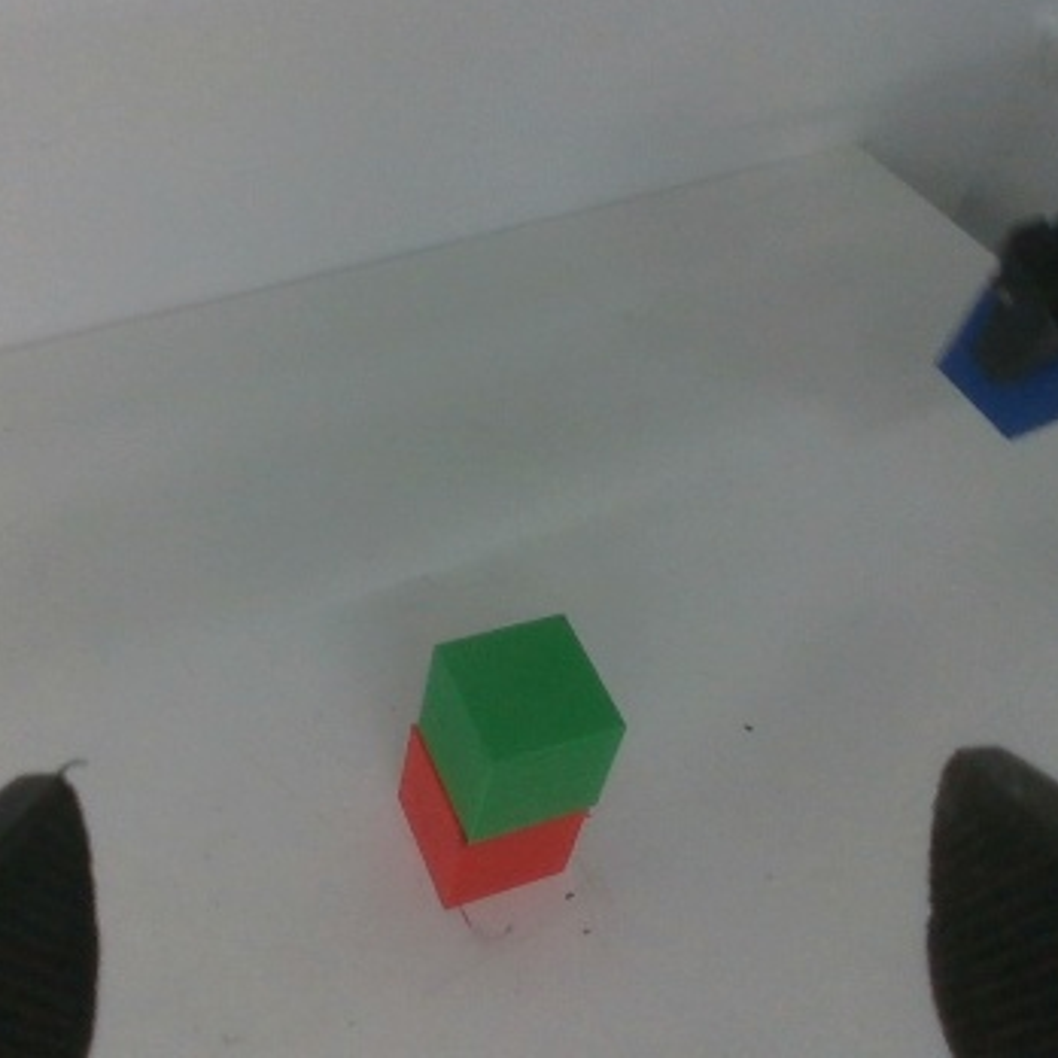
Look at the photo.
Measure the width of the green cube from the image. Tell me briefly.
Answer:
Around 68 millimeters across.
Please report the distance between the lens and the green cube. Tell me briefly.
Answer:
Roughly 451 millimeters from the viewpoint.
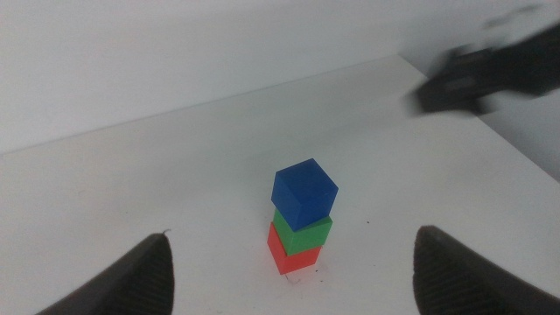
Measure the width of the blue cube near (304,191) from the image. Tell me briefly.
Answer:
Around 68 millimeters across.
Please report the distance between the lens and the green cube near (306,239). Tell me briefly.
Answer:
Roughly 463 millimeters from the viewpoint.
